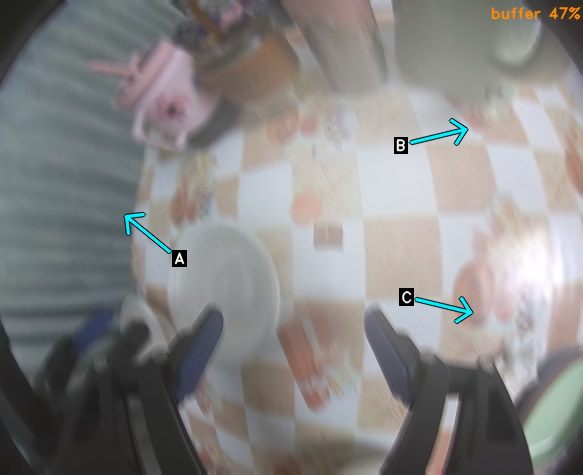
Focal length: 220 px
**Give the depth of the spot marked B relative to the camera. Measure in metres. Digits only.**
0.137

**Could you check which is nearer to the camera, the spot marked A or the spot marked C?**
spot marked C

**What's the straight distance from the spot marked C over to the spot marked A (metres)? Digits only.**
0.881

